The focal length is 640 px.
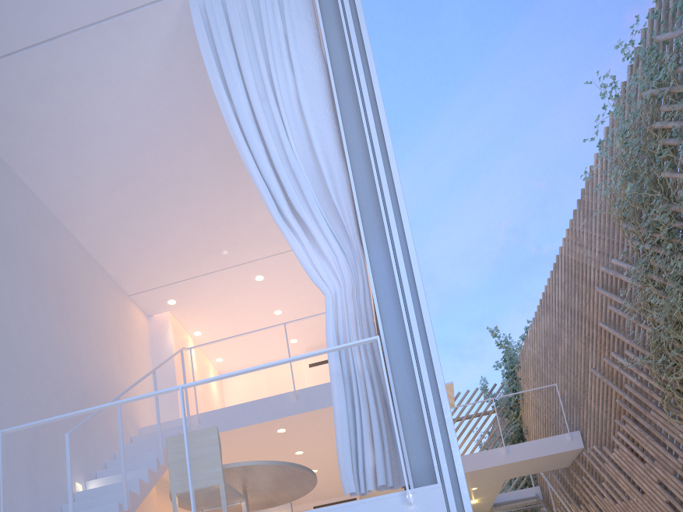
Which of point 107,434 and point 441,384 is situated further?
point 107,434

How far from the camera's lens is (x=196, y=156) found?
12.9ft

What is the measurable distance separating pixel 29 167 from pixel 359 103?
209cm

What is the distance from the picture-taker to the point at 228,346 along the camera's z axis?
5.48 meters

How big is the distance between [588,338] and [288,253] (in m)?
2.54

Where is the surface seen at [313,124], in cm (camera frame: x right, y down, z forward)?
(-10, -44, 271)

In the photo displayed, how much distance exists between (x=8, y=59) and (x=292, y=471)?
7.37 feet

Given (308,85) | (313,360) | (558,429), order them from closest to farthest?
(308,85), (313,360), (558,429)

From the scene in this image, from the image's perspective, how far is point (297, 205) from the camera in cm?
252

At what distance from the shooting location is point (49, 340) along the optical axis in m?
3.46

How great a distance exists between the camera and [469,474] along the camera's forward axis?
5.59m

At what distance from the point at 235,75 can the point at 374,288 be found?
1.18 metres

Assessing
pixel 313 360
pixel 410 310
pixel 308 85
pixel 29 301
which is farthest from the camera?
pixel 313 360

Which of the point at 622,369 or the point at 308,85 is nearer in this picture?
the point at 308,85

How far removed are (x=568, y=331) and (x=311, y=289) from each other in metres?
2.39

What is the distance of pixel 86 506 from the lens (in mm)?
2916

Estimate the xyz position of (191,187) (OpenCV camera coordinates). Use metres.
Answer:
(-0.86, -0.36, 4.09)

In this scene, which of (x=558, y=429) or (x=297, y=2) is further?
(x=558, y=429)

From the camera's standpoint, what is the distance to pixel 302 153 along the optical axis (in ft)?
8.94

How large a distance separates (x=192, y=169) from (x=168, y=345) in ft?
4.54

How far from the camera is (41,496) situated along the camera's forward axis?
9.28 ft

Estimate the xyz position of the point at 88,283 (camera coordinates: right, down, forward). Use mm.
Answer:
(-1556, 159, 4174)

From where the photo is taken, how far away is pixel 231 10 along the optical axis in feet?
10.3
